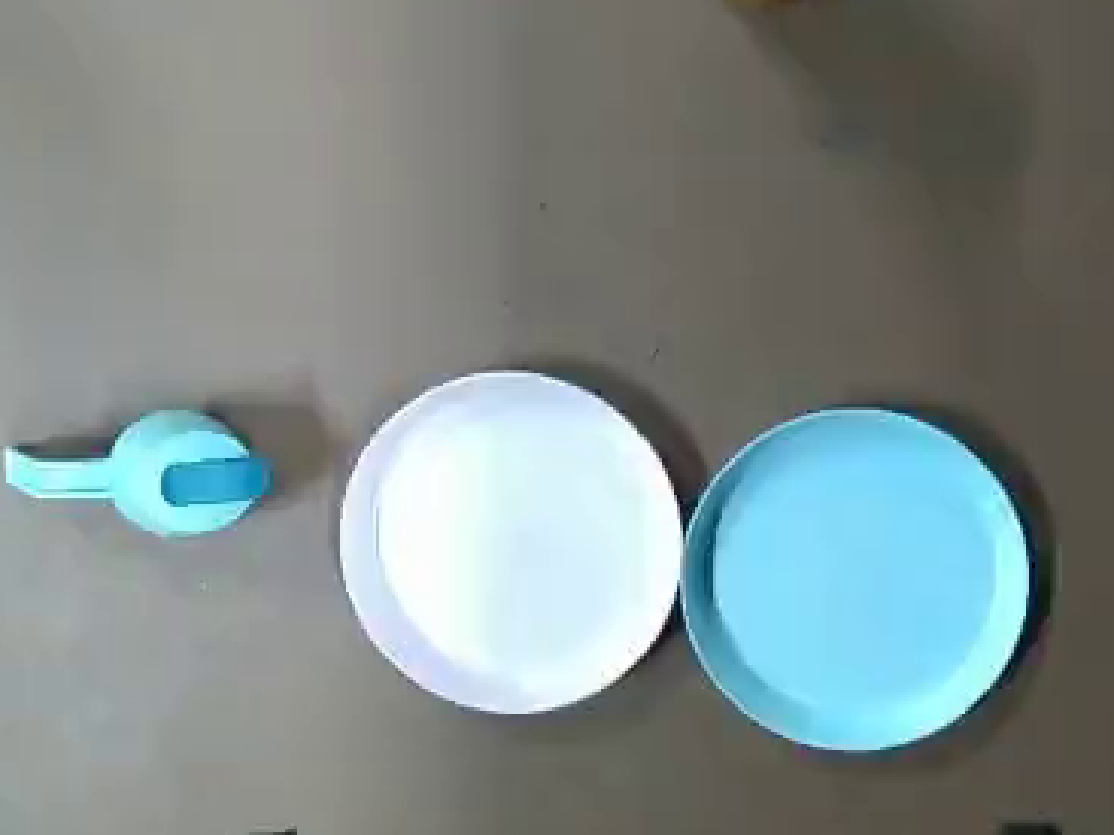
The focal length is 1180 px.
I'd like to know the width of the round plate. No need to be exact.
Approximately 19 cm.
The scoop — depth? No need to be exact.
Approximately 58 cm.
